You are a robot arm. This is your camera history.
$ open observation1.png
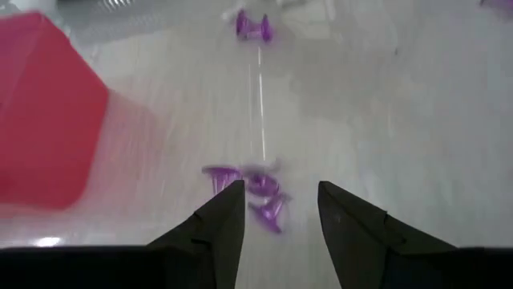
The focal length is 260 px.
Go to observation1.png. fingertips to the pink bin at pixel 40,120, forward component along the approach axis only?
Around 5.1cm.
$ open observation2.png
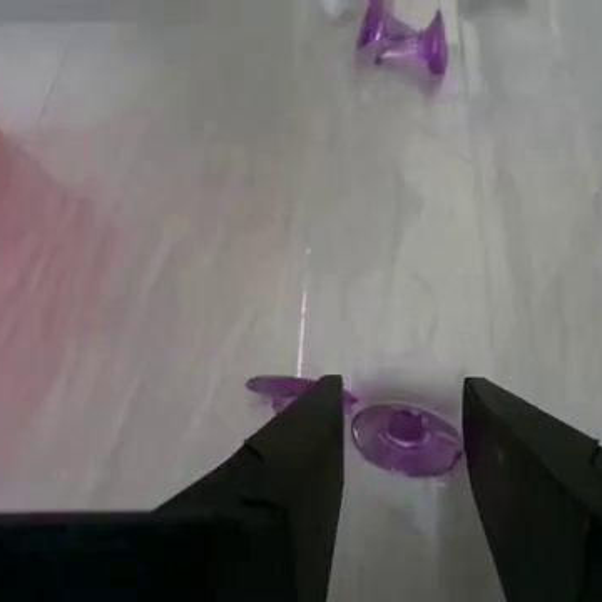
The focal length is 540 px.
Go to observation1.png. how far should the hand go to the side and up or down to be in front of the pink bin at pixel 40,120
14.0cm left, 1.8cm up.
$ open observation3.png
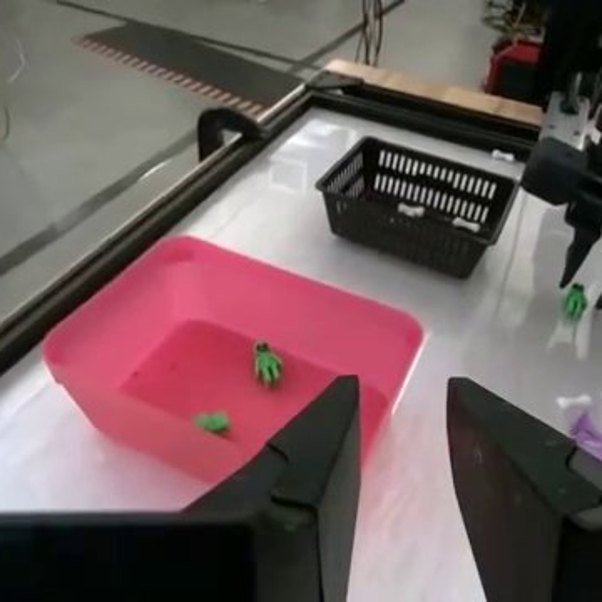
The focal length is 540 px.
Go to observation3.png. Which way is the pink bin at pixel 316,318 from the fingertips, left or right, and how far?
3.7cm left.
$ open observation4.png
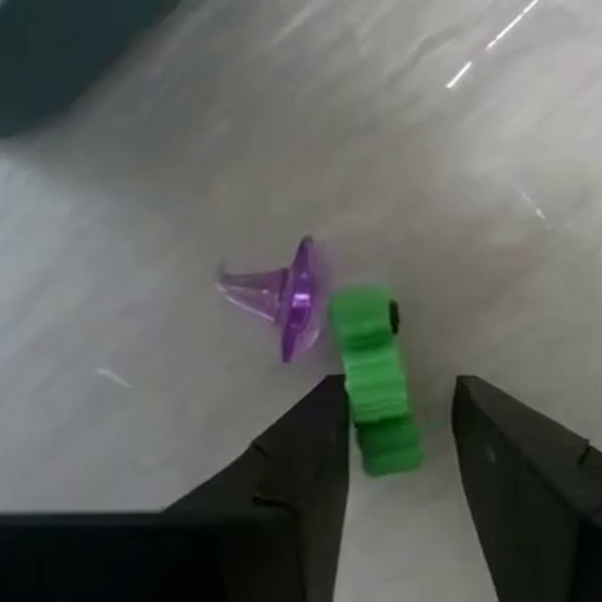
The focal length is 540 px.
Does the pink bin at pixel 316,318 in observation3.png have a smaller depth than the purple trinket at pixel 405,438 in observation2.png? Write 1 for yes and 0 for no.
0
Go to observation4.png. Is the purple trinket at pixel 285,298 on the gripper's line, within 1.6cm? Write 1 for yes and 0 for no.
0
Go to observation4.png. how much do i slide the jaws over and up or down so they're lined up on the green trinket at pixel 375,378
0.7cm left, 1.3cm up.
